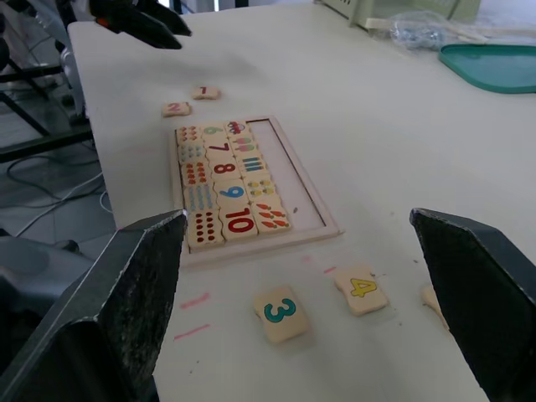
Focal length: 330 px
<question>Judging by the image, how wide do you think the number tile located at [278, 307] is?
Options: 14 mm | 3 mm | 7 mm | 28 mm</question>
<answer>28 mm</answer>
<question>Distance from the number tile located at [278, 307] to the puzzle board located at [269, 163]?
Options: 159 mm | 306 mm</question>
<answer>159 mm</answer>
